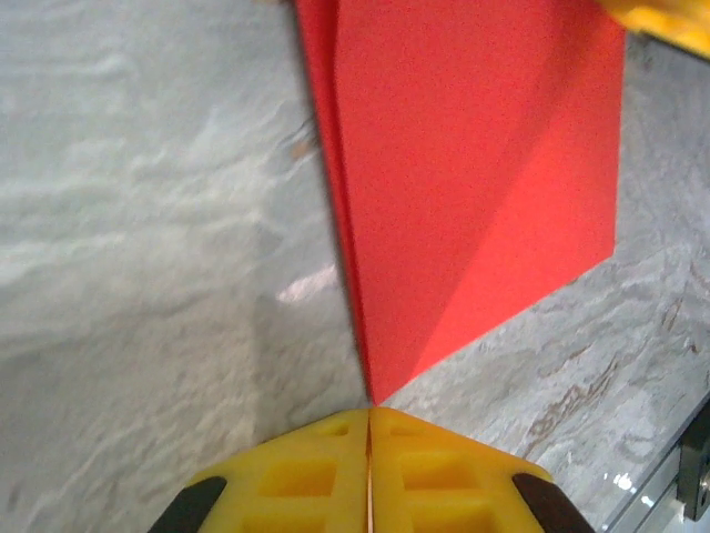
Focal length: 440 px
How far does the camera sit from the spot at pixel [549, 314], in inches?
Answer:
5.0 in
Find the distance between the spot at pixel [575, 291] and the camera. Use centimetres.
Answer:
13.2 cm
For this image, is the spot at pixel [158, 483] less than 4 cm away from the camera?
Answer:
No
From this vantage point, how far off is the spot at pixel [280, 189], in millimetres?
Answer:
71 mm
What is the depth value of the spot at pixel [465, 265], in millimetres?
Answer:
101 mm
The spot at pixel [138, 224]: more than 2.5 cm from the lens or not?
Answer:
Yes
